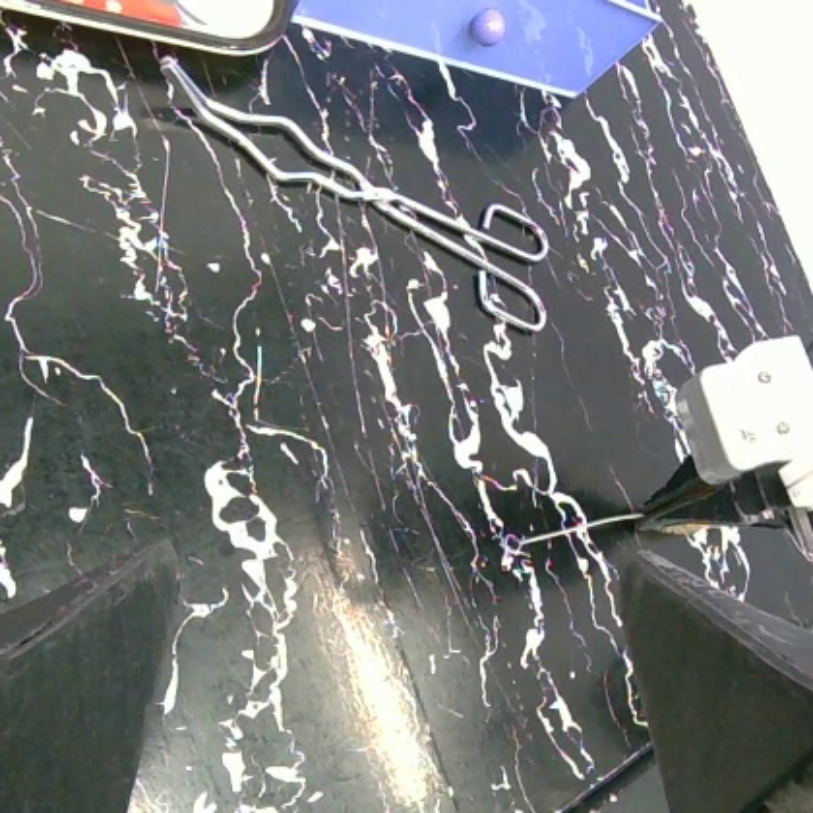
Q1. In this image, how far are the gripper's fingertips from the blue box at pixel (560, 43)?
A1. 437 millimeters away.

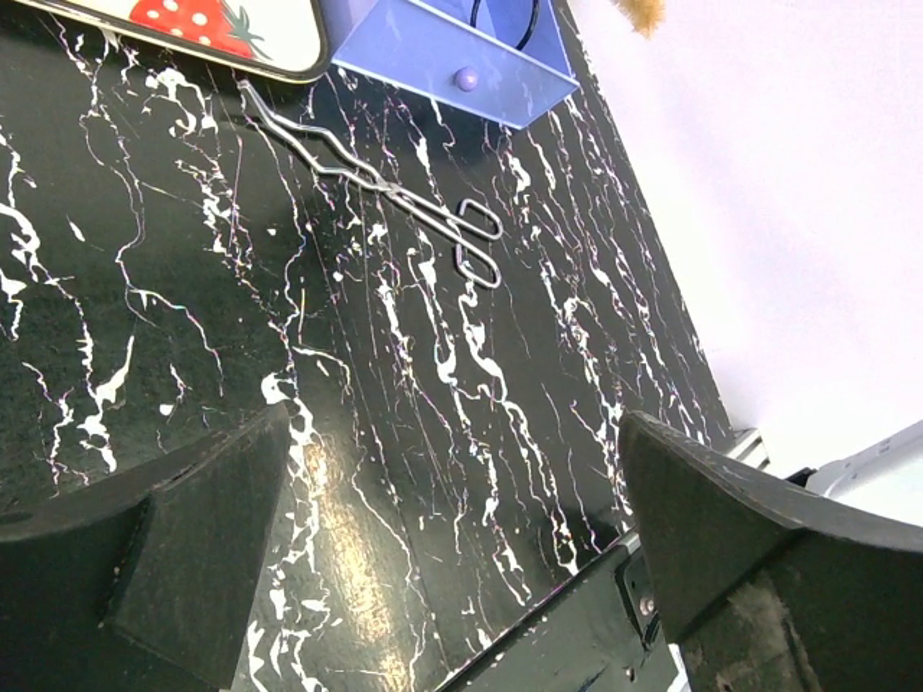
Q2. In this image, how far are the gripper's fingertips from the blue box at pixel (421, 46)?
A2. 374 millimeters away.

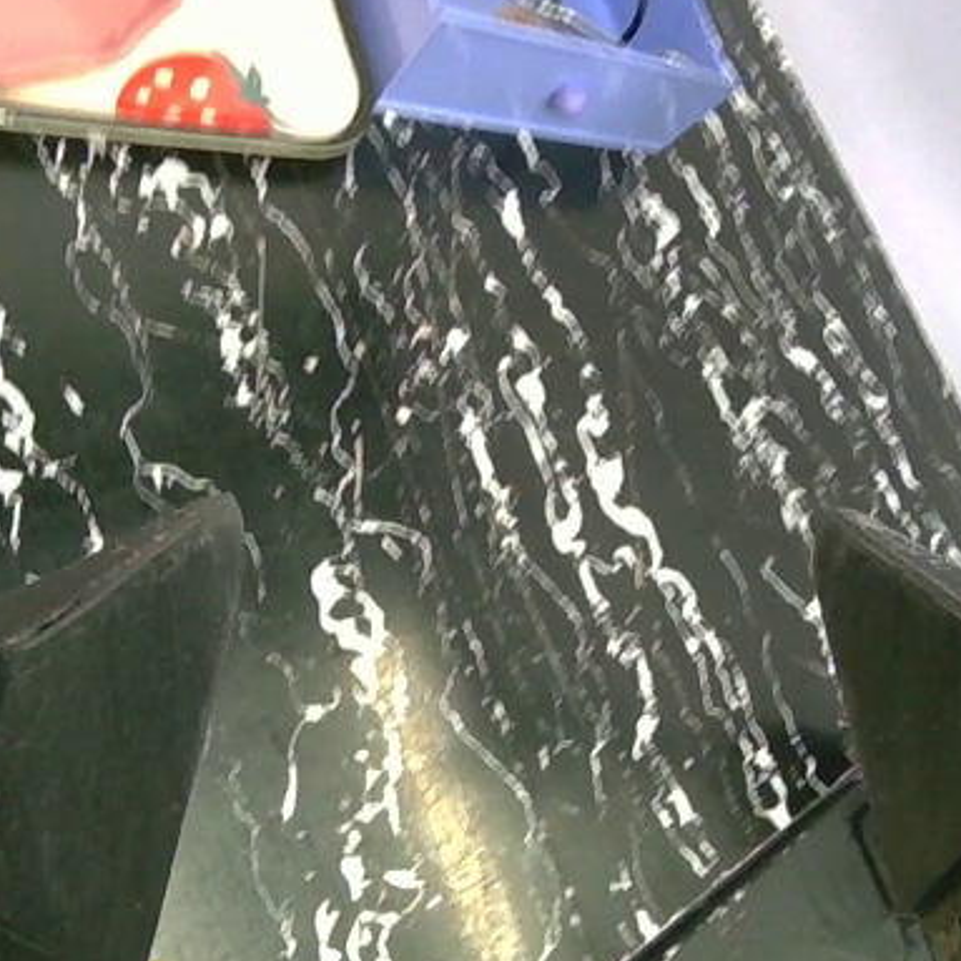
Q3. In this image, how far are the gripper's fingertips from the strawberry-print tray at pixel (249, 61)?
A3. 401 millimeters away.

